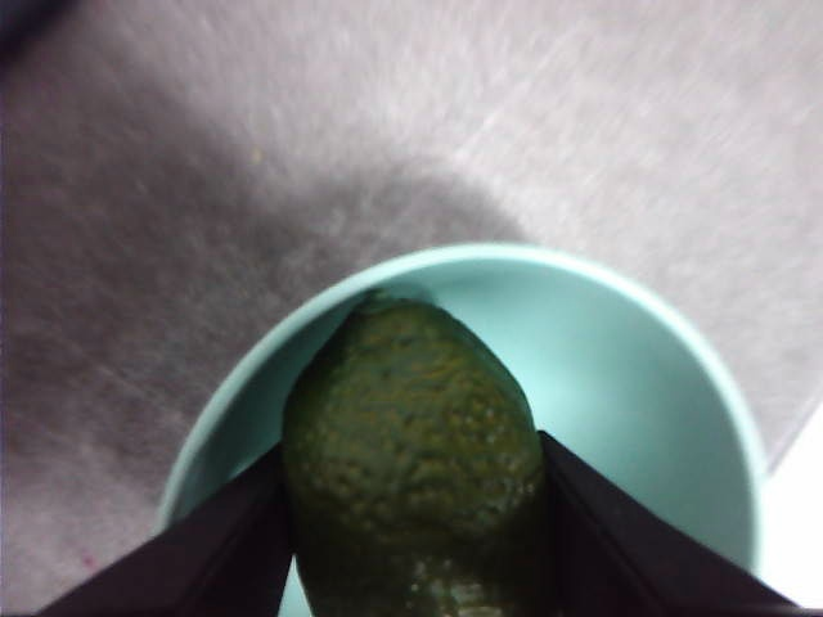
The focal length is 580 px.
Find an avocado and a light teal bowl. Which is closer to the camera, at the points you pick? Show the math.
Avocado: pixel (413, 455), depth: about 8.4 cm
Light teal bowl: pixel (621, 379), depth: about 14.6 cm
Compare the depths: 8.4 < 14.6
Closer: avocado
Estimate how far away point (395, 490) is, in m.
0.082
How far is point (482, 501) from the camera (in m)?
0.083
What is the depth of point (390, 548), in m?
0.082
